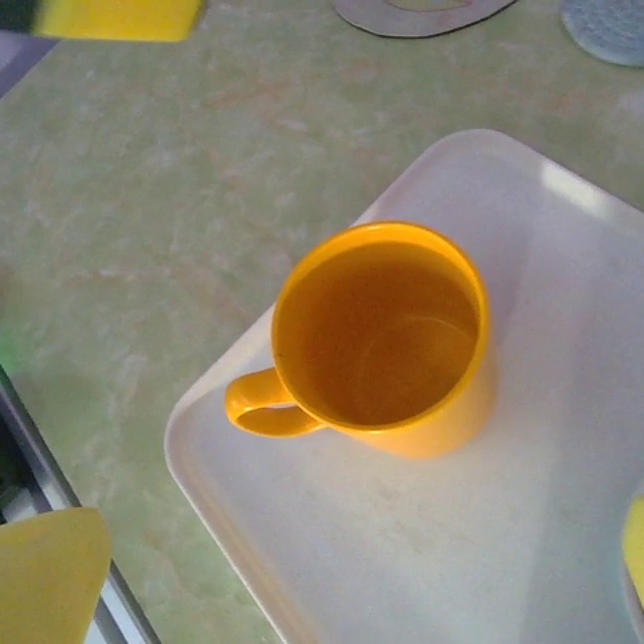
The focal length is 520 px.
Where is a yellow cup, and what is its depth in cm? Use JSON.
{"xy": [383, 345], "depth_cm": 28.3}
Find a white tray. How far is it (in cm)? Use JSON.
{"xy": [639, 342], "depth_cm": 25.1}
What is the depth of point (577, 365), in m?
0.256
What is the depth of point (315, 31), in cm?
39.7
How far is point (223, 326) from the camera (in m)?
0.328
